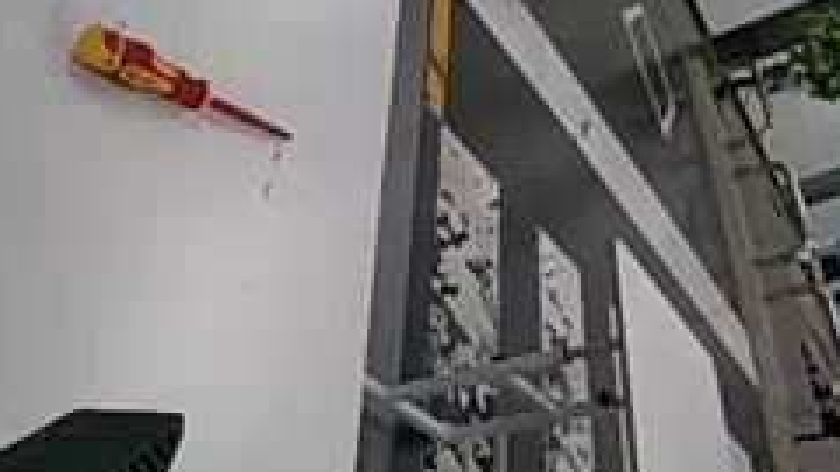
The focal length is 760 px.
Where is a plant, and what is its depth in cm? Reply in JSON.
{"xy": [820, 61], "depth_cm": 809.7}
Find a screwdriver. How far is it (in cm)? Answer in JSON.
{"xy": [110, 54], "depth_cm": 47.3}
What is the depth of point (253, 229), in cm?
57.5
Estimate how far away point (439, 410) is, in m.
2.08
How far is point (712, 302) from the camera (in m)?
5.65
